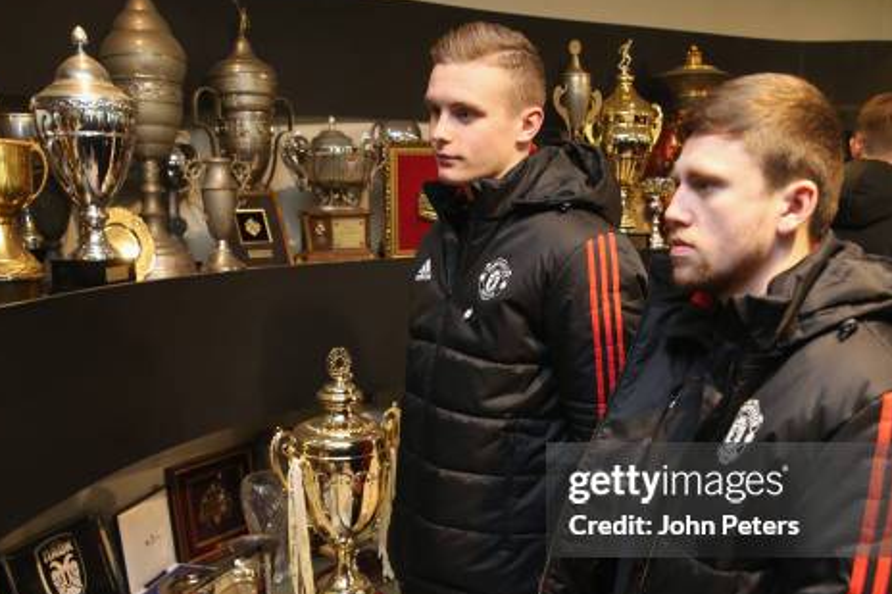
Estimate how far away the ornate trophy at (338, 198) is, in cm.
215.6
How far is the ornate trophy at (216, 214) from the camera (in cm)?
186.1
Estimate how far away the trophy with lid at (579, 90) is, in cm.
283.8
